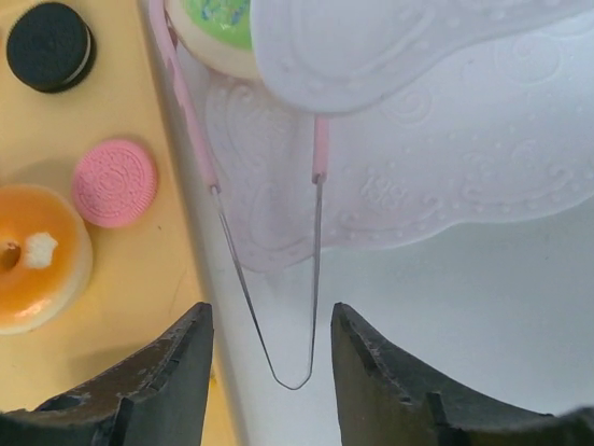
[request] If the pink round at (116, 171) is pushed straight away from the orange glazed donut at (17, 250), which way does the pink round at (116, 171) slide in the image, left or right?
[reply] right
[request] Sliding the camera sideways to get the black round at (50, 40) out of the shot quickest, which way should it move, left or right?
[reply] right
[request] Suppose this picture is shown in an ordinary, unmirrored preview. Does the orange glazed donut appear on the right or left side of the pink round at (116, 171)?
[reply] left
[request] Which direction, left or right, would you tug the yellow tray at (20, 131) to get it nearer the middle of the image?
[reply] right
